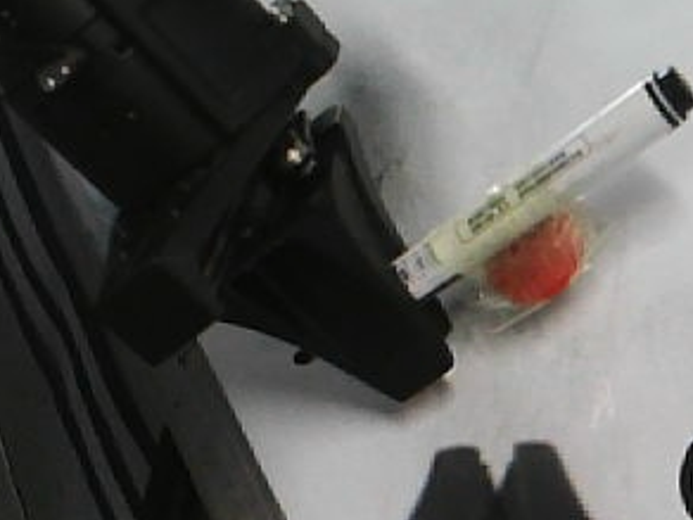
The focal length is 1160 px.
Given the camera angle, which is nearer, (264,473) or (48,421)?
(264,473)

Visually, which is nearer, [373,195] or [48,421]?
[373,195]

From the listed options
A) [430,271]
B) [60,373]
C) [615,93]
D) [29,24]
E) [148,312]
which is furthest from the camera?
[60,373]

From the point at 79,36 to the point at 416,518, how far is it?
0.673 ft

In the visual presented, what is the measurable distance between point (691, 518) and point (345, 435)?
112mm

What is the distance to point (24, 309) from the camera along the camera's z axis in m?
0.717

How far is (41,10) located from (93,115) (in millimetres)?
27

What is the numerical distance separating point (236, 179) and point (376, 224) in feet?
0.204

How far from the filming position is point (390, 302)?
0.321 metres

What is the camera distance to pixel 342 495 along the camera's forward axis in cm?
34.9

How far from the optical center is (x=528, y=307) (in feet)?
1.108

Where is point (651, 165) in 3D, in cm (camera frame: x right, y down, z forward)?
(9.0, -2.8, 33.5)

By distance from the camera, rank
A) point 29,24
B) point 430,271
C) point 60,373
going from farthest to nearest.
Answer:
point 60,373 > point 430,271 > point 29,24

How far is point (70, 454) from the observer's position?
68.2cm

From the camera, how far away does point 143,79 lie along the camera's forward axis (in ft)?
0.920

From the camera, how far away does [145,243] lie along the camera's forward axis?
0.854 feet

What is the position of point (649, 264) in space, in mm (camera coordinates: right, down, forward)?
(85, 2, 322)

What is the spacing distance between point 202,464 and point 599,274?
139 millimetres

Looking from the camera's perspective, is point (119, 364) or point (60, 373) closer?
point (119, 364)

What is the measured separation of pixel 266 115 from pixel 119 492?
0.368 meters

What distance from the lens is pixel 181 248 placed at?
249 mm

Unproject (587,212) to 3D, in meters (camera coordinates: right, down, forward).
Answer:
(0.072, -0.014, 0.340)

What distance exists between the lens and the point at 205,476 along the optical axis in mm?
374
